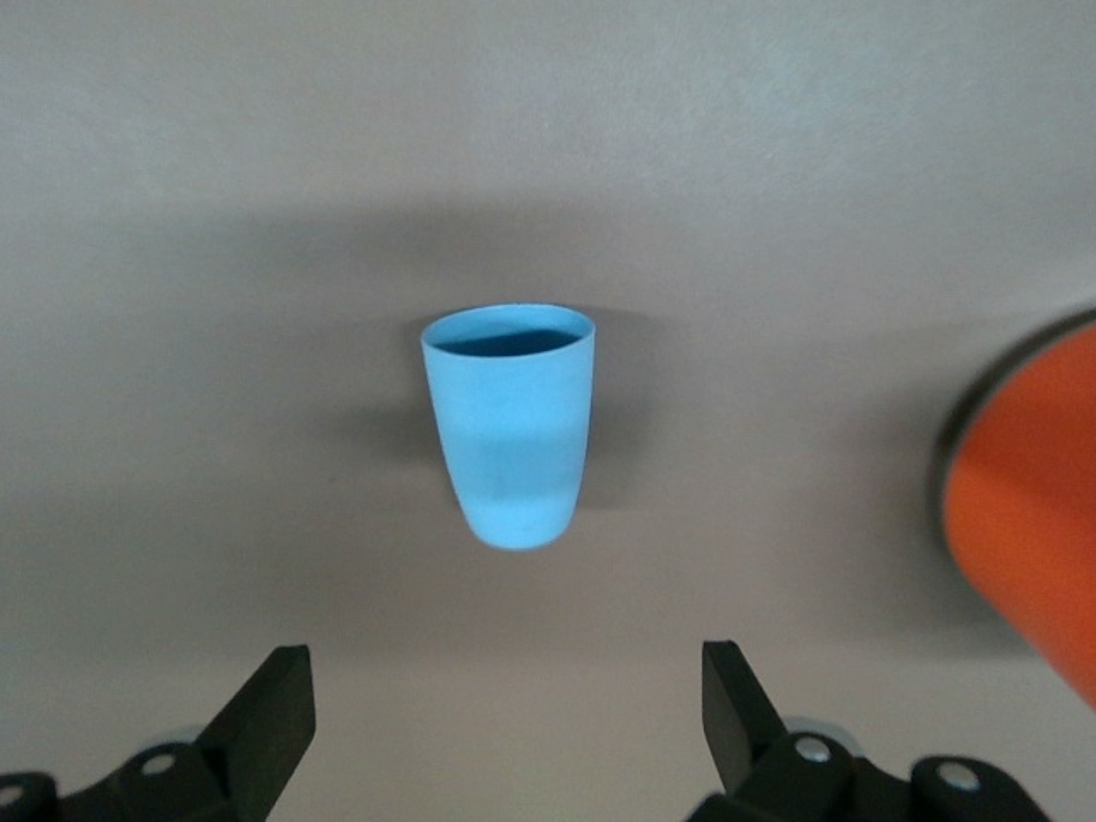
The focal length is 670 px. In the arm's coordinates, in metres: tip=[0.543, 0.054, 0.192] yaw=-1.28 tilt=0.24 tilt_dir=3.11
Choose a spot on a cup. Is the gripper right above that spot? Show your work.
Cup: at (509, 423)
Where the gripper would land: (546, 450)
Gap right in the image ≈ -0.015 m
Gap up in the image ≈ 0.014 m
Image right, in the arm's axes = (cos(yaw), sin(yaw)) = (cos(-1.28), sin(-1.28)) = (0.287, -0.958)
Image up, in the arm's axes = (-sin(yaw), cos(yaw)) = (0.958, 0.287)
Move = gap right * image right + gap up * image up = -0.015 * (0.287, -0.958) + 0.014 * (0.958, 0.287) = (0.009, 0.018) m
Target = tip + move = (0.543, 0.054) + (0.009, 0.018) = (0.552, 0.072) m
Distance to move = sqrt(0.009^2 + 0.018^2) = 0.02012 m
Lined up (within 0.02 m)? 0.02012 >= 0.02, so no
